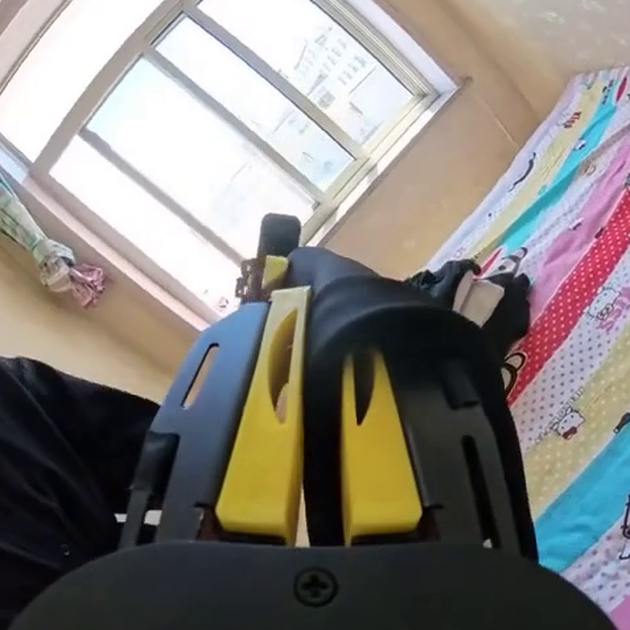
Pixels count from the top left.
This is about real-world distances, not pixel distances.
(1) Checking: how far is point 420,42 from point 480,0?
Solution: My estimate is 32.0 centimeters.
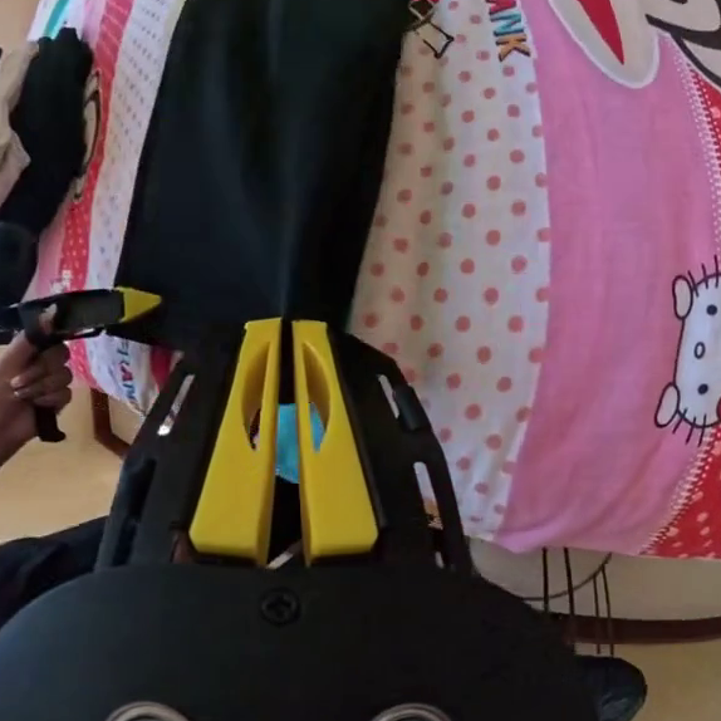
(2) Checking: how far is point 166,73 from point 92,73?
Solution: My estimate is 22.3 centimeters.
